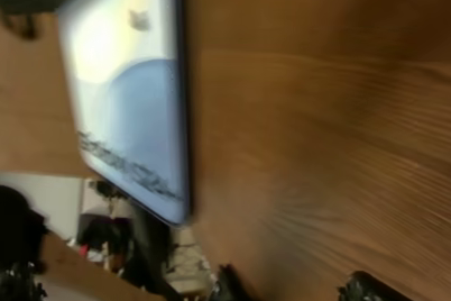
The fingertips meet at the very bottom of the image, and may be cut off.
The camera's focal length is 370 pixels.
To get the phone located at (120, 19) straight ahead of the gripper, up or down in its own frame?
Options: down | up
up
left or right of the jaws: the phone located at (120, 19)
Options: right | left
left
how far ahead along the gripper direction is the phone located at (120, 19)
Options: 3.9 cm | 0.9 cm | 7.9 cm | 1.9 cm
3.9 cm
